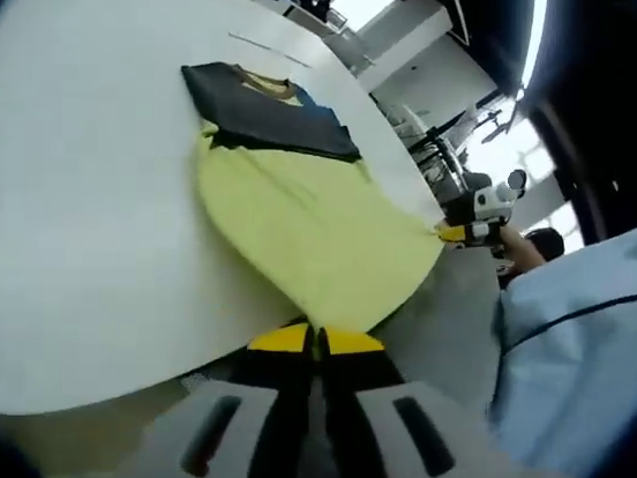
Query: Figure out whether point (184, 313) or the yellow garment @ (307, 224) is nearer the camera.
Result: point (184, 313)
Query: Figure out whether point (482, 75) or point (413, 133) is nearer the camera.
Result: point (413, 133)
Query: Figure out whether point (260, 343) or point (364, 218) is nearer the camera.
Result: point (260, 343)
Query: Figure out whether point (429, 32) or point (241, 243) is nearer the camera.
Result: point (241, 243)
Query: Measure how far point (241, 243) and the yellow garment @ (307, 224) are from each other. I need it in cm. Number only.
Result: 7.5
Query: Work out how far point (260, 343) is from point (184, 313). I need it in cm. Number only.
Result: 9.7
